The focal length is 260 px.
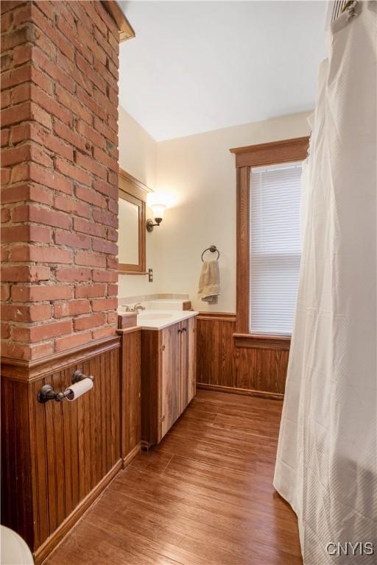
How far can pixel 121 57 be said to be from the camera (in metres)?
1.77

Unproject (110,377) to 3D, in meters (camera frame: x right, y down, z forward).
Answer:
(-0.43, 0.53, 1.41)

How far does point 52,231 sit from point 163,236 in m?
1.87

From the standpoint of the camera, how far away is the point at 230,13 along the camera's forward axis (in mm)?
1477

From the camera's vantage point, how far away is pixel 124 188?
87.7 inches

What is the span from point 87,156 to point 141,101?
134cm

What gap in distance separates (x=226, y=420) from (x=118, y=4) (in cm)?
281

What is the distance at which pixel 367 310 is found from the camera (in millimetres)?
814

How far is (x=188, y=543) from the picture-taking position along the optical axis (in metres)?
1.10

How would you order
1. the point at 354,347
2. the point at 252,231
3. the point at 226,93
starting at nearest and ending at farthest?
the point at 354,347 → the point at 226,93 → the point at 252,231

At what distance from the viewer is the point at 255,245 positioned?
255cm

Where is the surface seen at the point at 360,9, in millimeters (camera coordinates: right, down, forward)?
(574, -913, 855)

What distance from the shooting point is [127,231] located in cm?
234

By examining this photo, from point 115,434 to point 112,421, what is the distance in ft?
0.31

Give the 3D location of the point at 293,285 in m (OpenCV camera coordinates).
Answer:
(1.00, 0.03, 2.44)

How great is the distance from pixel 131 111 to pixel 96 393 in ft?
7.75

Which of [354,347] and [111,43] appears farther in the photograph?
[111,43]

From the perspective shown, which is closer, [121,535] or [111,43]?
[121,535]

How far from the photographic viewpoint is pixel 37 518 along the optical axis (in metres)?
1.00

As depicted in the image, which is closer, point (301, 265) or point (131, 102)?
point (301, 265)

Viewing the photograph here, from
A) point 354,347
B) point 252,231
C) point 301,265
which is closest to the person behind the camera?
point 354,347

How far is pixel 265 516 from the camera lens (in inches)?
48.4

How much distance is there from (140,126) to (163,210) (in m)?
0.84
